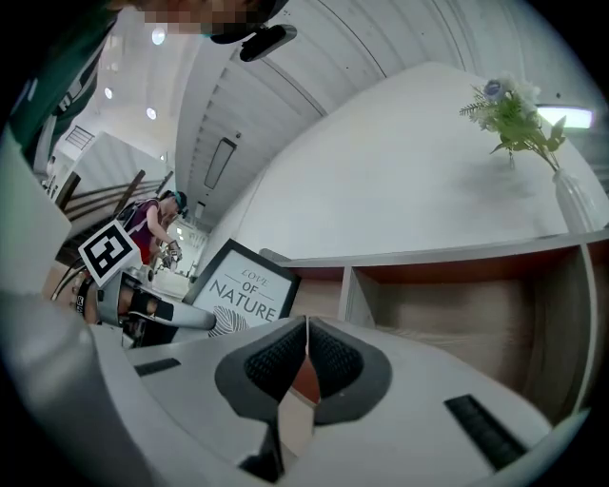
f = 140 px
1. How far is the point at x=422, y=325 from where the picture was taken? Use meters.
0.196 m
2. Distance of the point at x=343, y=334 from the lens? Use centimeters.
7.3 cm
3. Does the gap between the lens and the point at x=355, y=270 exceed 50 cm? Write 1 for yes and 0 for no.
0
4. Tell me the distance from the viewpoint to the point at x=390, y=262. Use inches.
6.5 in
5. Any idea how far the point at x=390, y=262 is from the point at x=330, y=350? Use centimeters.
13.6 cm
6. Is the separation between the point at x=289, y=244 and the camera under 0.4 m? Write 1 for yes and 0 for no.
0
